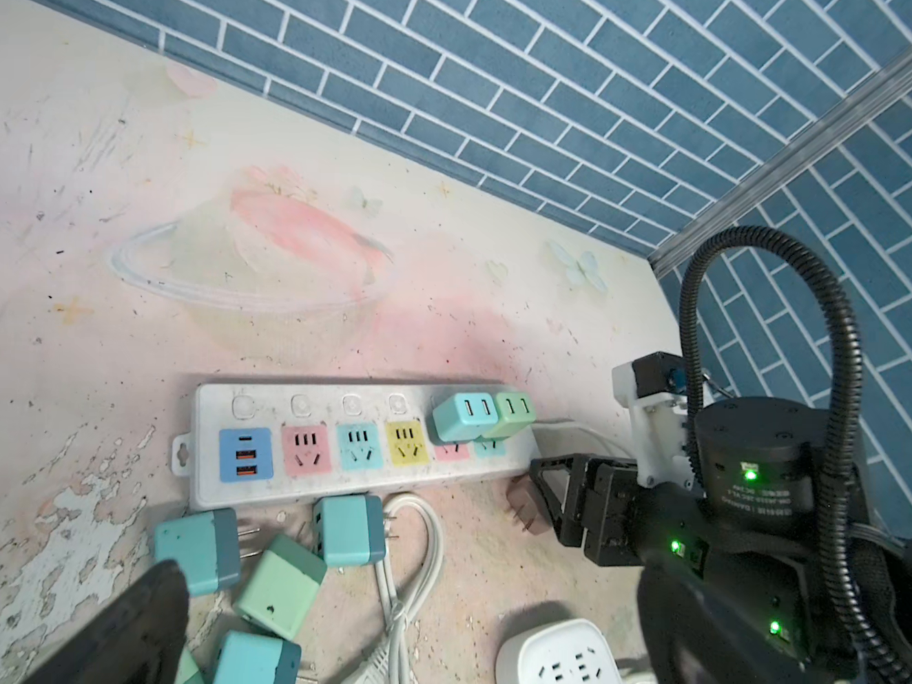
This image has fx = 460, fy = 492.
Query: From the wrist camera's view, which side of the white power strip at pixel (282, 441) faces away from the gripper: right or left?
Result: Left.
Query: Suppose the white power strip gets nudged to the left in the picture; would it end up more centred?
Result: No.
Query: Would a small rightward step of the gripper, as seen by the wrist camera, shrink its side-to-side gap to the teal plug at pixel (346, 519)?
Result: No.
